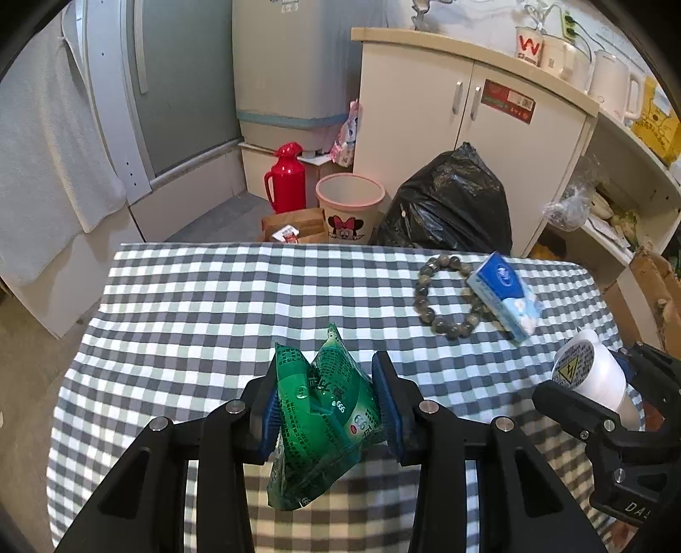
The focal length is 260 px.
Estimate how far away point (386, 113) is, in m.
0.678
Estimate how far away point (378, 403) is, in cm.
9.5
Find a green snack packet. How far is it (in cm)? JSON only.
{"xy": [327, 402], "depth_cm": 8.3}
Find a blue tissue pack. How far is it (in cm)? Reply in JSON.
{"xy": [495, 281], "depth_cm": 18.2}
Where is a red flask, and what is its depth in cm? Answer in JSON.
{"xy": [287, 175], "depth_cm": 80.4}
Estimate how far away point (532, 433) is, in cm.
12.6
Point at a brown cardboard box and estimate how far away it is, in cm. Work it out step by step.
Location: (308, 221)
Opposite edges: (261, 227), (324, 225)
Apparent size = √((324 - 261)² + (227 - 225)²) = 63 px
Actual size ≈ 17.3 cm
Depth = focal length × actual size / apparent size = 260 × 17.3 / 63 = 71.4 cm
